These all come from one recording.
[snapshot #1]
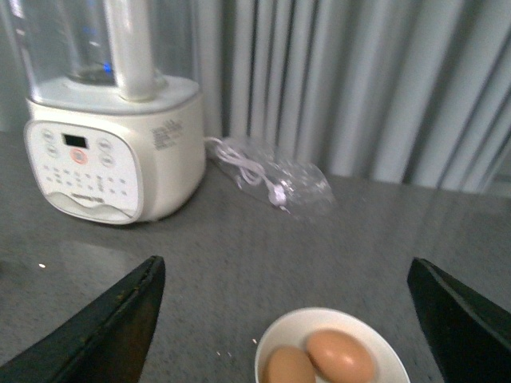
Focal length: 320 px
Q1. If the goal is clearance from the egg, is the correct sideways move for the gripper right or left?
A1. left

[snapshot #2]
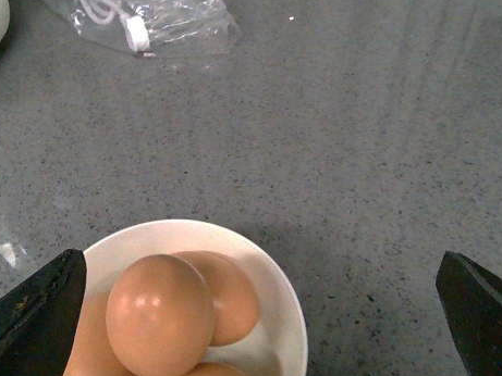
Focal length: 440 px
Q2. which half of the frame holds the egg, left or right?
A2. left

